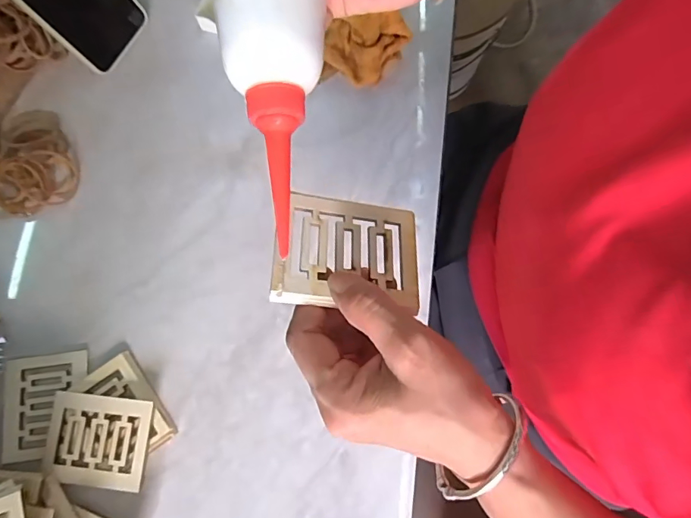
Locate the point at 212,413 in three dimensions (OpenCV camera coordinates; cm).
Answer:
(-10.8, 12.6, 37.1)

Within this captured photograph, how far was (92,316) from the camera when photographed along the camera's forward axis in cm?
39.1

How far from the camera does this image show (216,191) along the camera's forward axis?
415 mm

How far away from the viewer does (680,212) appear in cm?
19.1

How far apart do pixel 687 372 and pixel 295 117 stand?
0.20 metres

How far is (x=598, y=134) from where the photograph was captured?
221 millimetres

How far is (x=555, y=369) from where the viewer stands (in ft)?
0.75

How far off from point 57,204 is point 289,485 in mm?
319

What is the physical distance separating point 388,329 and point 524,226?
11.8 centimetres

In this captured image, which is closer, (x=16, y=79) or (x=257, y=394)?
(x=257, y=394)

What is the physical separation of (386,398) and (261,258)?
8.96 inches

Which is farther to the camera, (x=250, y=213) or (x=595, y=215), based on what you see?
(x=250, y=213)

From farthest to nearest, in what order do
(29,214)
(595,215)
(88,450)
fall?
(29,214)
(88,450)
(595,215)

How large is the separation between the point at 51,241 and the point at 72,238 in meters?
0.02

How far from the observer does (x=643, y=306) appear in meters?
0.19

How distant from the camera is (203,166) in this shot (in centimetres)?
42.1

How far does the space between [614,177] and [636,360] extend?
83 mm

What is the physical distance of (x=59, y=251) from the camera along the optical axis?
407 mm

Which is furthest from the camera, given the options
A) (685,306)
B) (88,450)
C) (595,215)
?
(88,450)

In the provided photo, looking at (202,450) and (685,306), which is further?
(202,450)

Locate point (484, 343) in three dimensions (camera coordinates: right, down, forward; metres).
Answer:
(0.118, 0.072, 0.387)

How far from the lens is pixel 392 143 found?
1.384ft

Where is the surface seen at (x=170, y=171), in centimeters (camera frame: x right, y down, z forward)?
(-16.1, -8.1, 42.0)
